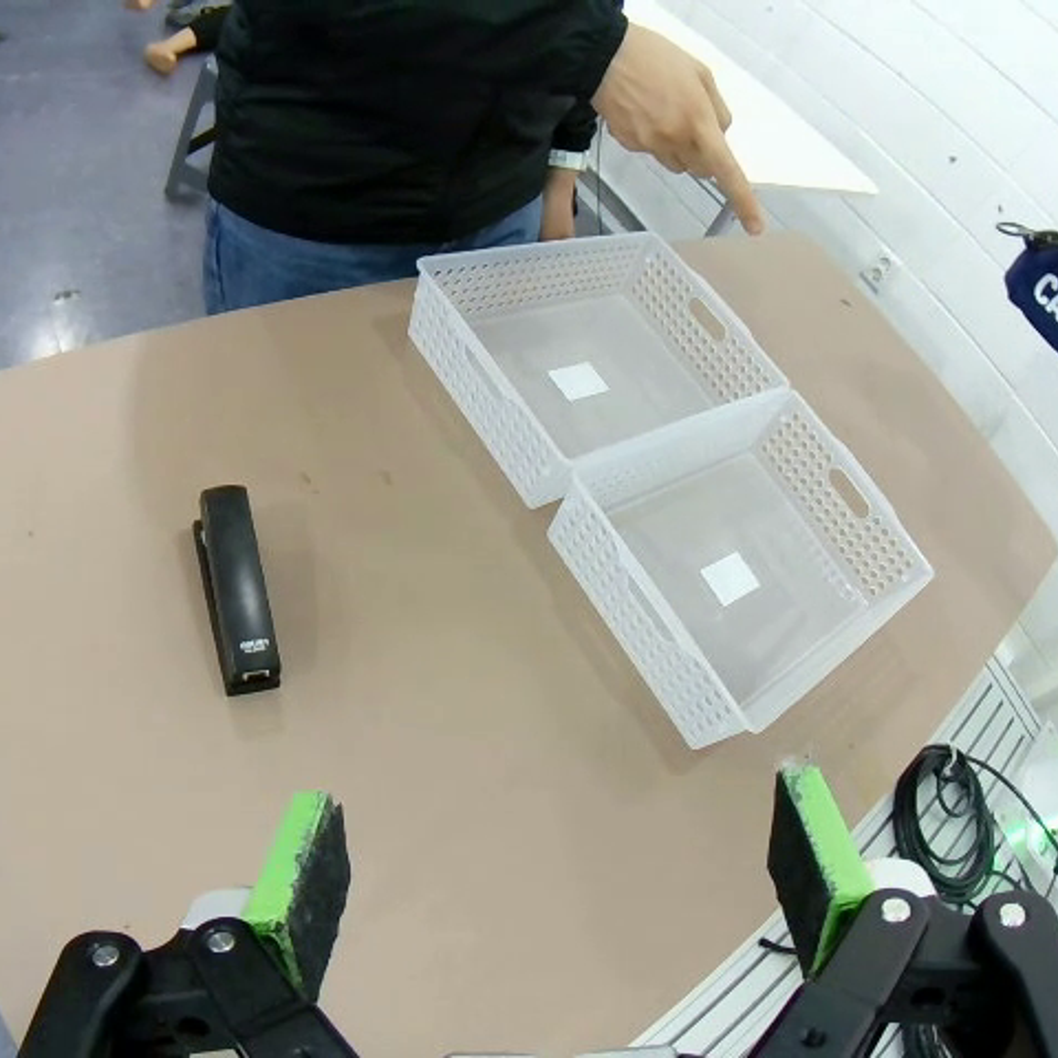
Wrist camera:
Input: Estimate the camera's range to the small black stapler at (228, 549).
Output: 0.43m or so.
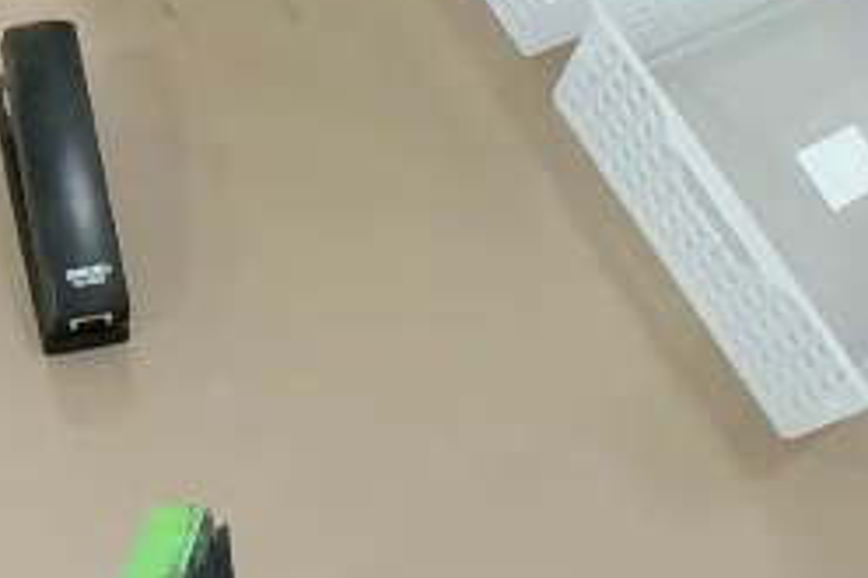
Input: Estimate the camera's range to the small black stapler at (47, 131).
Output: 0.43m or so.
